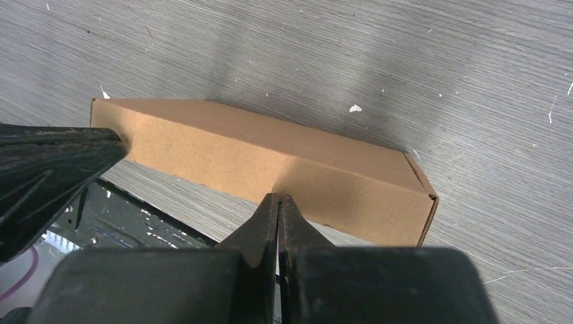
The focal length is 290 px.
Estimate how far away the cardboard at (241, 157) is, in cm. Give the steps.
Real size ≈ 19.5 cm
Edges: (91, 117), (435, 210)
Apparent size = √((435 − 91)² + (210 − 117)²) = 356 px
Distance = focal length × real size / apparent size = 290 × 19.5 / 356 = 15.9 cm
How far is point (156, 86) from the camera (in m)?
0.311
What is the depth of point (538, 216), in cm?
23.2
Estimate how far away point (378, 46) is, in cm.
24.0
